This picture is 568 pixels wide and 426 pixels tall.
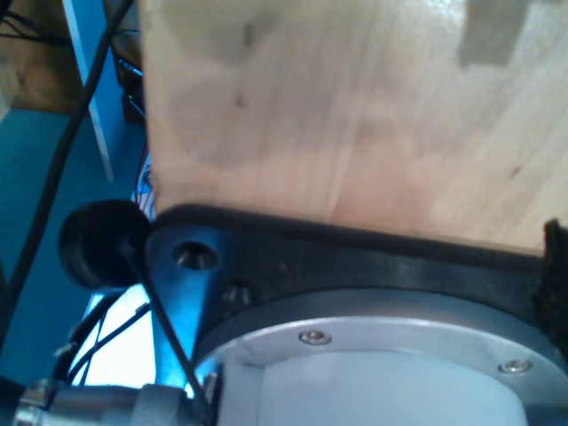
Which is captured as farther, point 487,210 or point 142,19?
point 487,210

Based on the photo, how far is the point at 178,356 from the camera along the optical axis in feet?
0.470

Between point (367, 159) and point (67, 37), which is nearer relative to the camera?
point (367, 159)

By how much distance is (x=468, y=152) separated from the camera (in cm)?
11.2

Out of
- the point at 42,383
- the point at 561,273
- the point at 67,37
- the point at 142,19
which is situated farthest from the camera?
the point at 67,37

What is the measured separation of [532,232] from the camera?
12.7cm

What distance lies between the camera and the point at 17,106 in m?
1.189

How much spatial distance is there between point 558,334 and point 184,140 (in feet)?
0.310

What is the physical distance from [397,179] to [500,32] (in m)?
0.037

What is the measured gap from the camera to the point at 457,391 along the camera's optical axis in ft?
0.445

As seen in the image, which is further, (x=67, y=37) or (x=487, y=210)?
(x=67, y=37)

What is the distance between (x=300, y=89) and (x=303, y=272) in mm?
51

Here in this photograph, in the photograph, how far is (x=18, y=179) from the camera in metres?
1.143

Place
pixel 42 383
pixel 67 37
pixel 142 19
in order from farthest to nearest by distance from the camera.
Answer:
pixel 67 37
pixel 42 383
pixel 142 19

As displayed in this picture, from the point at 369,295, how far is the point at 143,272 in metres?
0.060

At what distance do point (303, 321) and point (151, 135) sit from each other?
0.193 ft

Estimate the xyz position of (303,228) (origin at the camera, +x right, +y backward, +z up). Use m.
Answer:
(0.005, -0.131, -0.003)

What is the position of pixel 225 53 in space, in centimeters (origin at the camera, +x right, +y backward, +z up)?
(-1.0, -10.1, 3.0)

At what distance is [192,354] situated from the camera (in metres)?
0.157

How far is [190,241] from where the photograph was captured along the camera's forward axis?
135mm

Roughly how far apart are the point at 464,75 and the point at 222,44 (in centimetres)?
4.5

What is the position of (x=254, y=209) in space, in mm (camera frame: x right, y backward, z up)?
(-7, -130, 2)

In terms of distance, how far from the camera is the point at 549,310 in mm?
127
